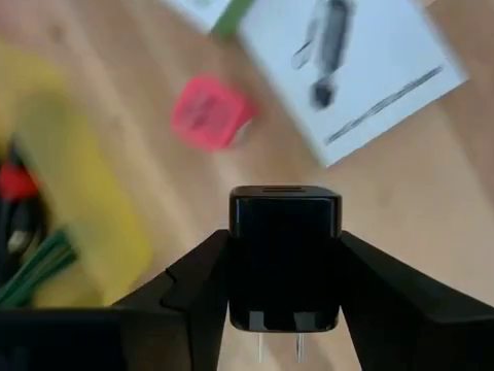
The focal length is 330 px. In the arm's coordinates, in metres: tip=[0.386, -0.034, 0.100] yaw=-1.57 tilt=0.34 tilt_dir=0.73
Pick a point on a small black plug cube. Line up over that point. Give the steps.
Small black plug cube: pixel (285, 223)
Where the gripper would land: (285, 246)
Error right in the image ≈ 0.003 m
Error up in the image ≈ 0.012 m
Image right, in the arm's axes = (cos(yaw), sin(yaw)) = (cos(-1.57), sin(-1.57)) = (0.001, -1.000)
Image up, in the arm's axes = (-sin(yaw), cos(yaw)) = (1.000, 0.001)
Move = error right · image right + error up · image up = 0.003 · (0.001, -1.000) + 0.012 · (1.000, 0.001) = (0.012, -0.003) m
New position = tip + move = (0.386, -0.034) + (0.012, -0.003) = (0.398, -0.037) m
Length of the move = √(0.012² + (-0.003)²) = 0.012 m
Lined up to begin with (within 0.02 m)? 0.012 < 0.02, so yes
